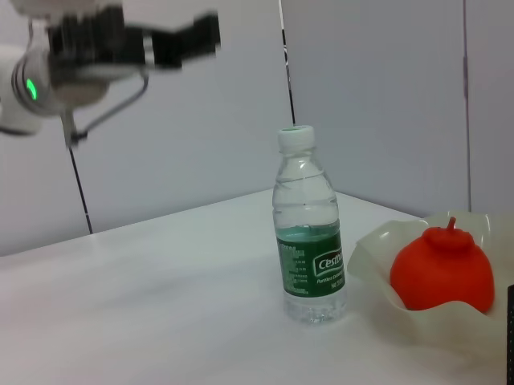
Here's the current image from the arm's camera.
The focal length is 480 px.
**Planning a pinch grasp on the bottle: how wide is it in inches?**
Approximately 2.3 in

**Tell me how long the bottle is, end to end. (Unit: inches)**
Approximately 7.0 in

